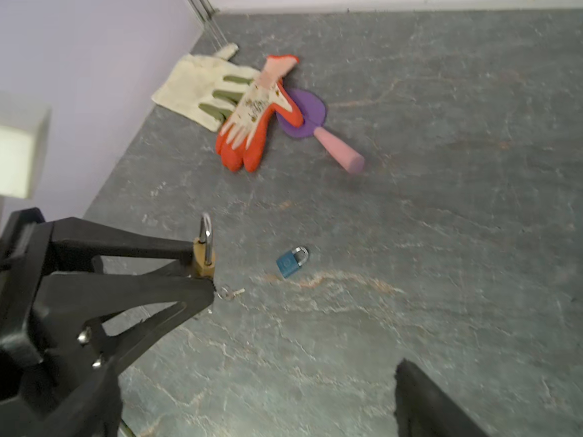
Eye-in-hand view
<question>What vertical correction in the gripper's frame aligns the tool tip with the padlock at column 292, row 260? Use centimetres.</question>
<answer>Go 18.4 cm down.</answer>
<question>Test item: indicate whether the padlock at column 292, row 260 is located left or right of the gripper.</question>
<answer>I'm going with right.</answer>
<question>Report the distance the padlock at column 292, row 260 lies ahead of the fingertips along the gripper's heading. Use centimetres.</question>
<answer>Looks like 28.8 cm.</answer>
